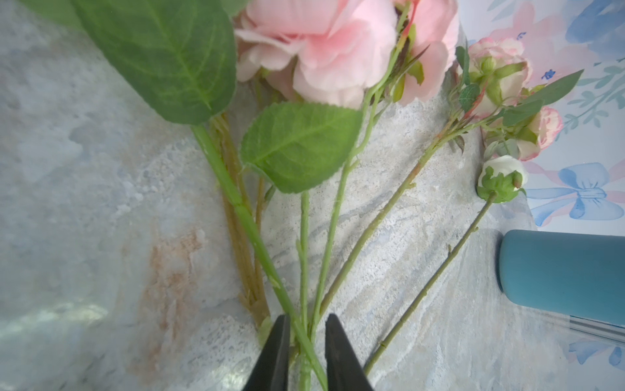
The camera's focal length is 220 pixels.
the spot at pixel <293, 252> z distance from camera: 4.9 in
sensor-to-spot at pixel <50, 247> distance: 2.9 in
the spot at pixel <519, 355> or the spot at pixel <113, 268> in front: the spot at pixel <113, 268>
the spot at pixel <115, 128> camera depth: 3.3 in
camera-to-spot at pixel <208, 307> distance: 3.9 in
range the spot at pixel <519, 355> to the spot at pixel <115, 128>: 21.8 in
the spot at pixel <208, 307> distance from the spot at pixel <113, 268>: 1.5 in
